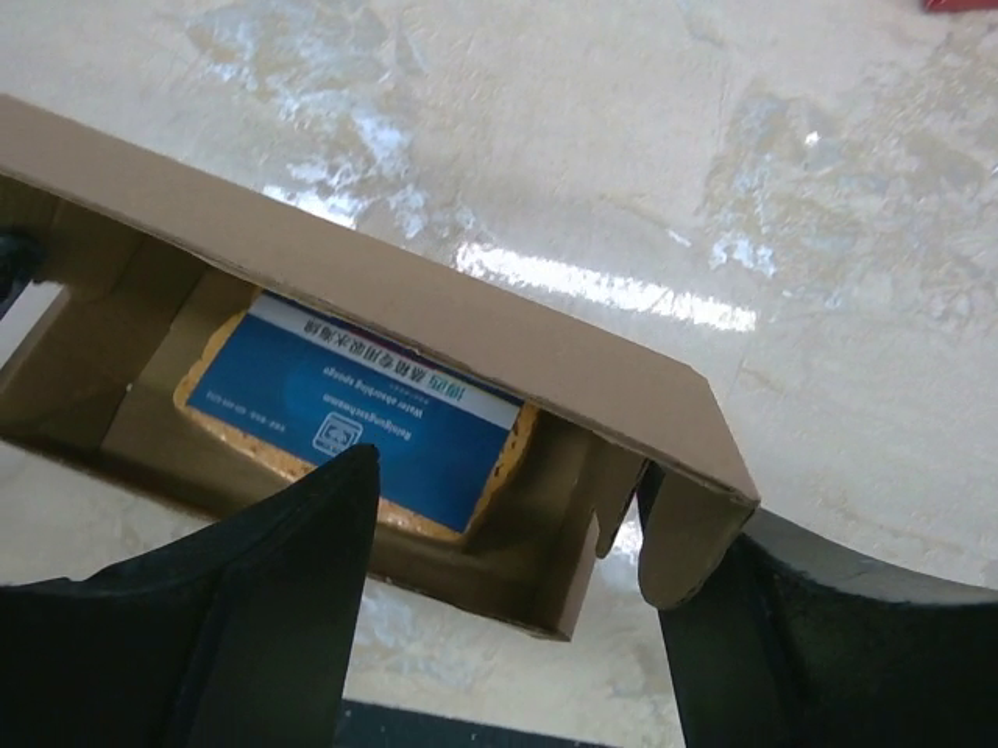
What's the distance between the gripper's fingertips and the blue printed label @ (303,381), in millimetres? Tell me briefly.
Close to 91 millimeters.
In which lateral direction, left or right, does the plain brown cardboard paper box @ (67,416) sit relative to the gripper? Tell me briefly.
left
Robot, how far forward along the gripper's axis is the plain brown cardboard paper box @ (67,416) from your fingertips, in millimetres? Tell me briefly.
Close to 39 millimeters.
